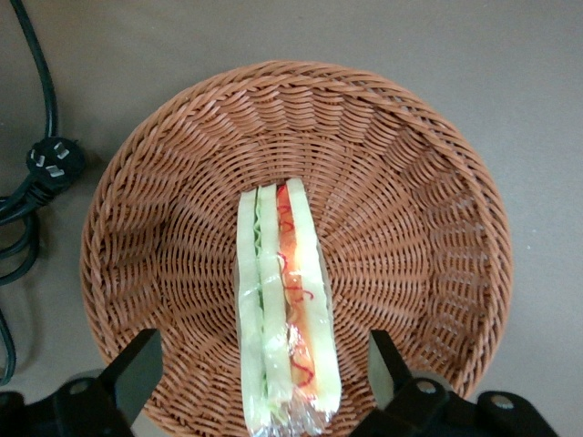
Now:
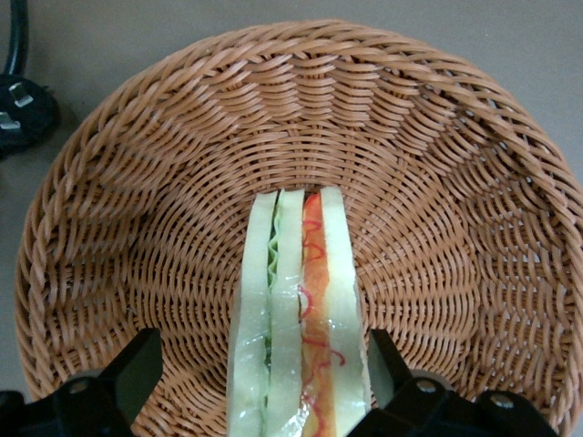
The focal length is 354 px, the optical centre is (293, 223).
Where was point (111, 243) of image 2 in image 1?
[142, 247]
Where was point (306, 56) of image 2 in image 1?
[256, 89]
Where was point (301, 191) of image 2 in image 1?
[273, 185]
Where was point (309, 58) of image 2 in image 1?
[259, 90]
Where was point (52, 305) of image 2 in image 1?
[108, 297]
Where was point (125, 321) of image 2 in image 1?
[161, 306]
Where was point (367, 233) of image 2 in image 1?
[330, 208]
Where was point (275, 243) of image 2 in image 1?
[258, 226]
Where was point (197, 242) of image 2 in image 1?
[204, 236]
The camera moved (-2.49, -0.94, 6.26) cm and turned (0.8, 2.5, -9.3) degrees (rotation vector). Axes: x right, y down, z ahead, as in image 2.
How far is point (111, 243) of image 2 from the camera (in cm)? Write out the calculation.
Same point in image 1: (142, 247)
Lens distortion: small
Without the rotation = (142, 247) rotated by (-0.8, -2.5, 9.3) degrees = (121, 226)
Disparity in y = 226 - 243 = -17 px
Pixels from centre = 226 - 223 = 3 px
Depth = (focal length * move down - pixels from centre * move ahead) / disparity = (354 * (-0.94) - 3 * 6.26) / (-17) = (-332.76 - 18.78) / (-17) = -351.54 / (-17) = 20.7 cm
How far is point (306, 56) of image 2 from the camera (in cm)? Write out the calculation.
Same point in image 1: (256, 89)
Lens distortion: small
Without the rotation = (256, 89) rotated by (-0.8, -2.5, 9.3) degrees = (262, 89)
Disparity in x = 262 - 306 = -44 px
Pixels from centre = 262 - 293 = -31 px
Depth = (focal length * move right - pixels from centre * move ahead) / disparity = (354 * (-2.49) - (-31) * 6.26) / (-44) = (-881.46 - (-194.06)) / (-44) = -687.4 / (-44) = 15.6 cm
